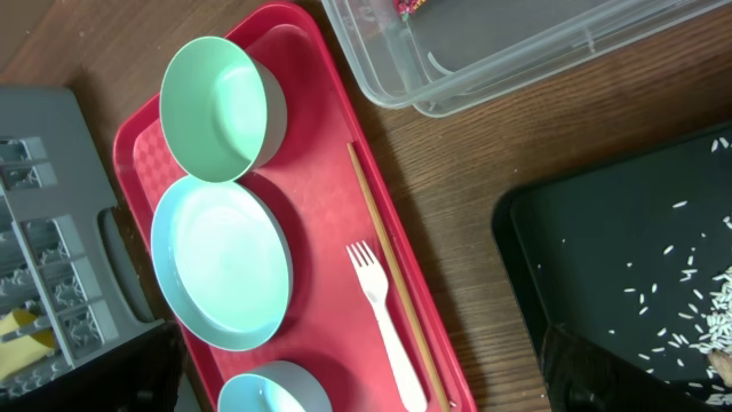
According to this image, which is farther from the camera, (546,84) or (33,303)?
(33,303)

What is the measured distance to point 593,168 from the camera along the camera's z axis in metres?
0.238

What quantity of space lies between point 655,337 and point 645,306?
2.1 centimetres

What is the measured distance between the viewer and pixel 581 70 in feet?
0.772

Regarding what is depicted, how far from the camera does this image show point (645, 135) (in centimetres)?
22.7

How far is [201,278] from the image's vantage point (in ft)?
1.327

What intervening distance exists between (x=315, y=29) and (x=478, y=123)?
5.72 inches

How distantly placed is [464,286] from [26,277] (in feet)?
1.558

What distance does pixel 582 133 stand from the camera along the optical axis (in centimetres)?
24.1

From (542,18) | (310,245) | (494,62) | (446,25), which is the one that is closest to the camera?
(494,62)

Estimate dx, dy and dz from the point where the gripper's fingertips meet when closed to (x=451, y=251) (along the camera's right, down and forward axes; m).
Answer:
(0.069, 0.001, 0.195)

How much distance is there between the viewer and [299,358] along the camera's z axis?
368 millimetres

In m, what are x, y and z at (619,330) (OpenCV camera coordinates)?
(0.173, 0.084, 0.247)

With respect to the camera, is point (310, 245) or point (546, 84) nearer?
point (546, 84)

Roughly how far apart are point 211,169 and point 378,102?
0.206 m

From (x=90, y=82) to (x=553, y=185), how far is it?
0.515 meters

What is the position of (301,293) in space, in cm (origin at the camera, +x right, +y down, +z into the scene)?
(-5.8, 8.5, 35.4)

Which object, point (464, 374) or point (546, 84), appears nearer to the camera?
point (546, 84)

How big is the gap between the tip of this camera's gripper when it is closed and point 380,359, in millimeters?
256

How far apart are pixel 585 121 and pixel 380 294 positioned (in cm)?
19.6

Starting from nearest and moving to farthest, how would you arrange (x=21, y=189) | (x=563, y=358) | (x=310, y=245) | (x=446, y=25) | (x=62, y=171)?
(x=563, y=358)
(x=446, y=25)
(x=310, y=245)
(x=21, y=189)
(x=62, y=171)

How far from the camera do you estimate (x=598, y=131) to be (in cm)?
23.7

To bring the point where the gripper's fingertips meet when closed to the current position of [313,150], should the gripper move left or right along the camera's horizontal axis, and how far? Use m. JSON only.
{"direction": "left", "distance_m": 0.042}

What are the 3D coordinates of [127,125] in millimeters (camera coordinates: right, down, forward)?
(-259, -88, 406)

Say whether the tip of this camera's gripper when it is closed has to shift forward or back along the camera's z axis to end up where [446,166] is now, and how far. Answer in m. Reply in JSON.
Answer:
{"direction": "forward", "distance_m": 0.186}

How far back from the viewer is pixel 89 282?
0.408m

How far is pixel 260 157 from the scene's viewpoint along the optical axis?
11.91 inches
